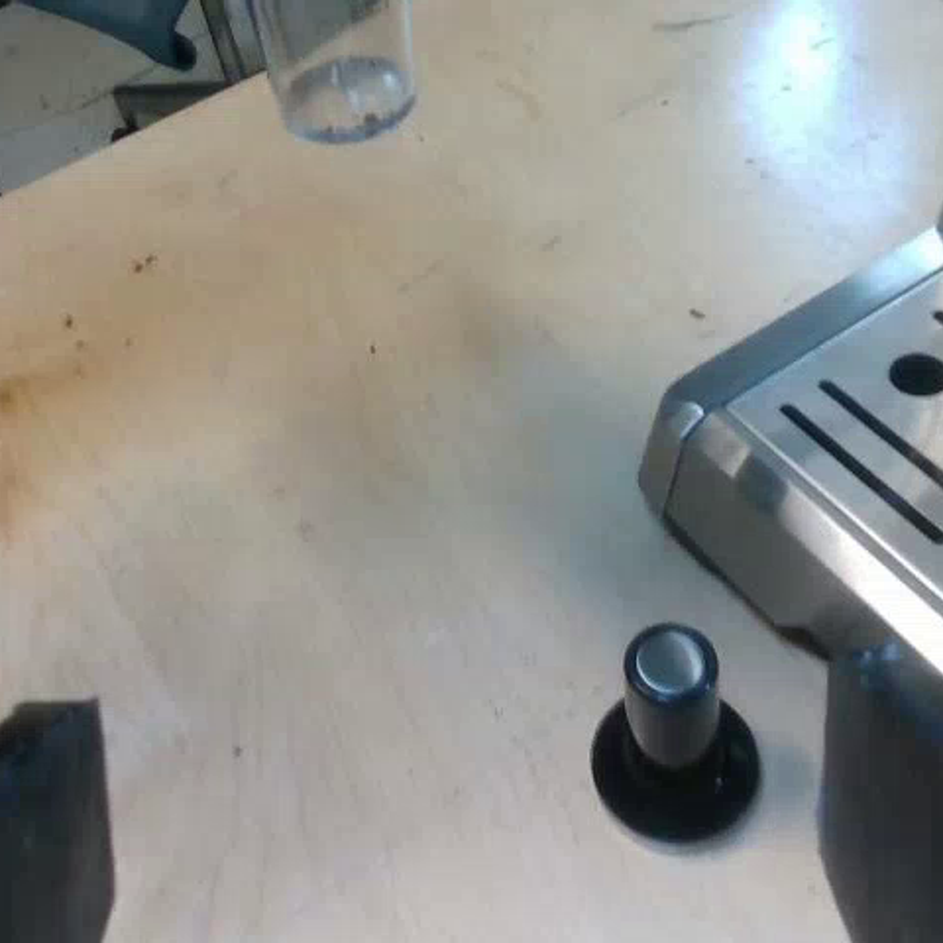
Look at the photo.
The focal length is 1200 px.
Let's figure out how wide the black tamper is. Approx. 1.8in
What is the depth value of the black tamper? Approx. 13.4in
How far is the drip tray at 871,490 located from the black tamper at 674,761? Approx. 3.9in
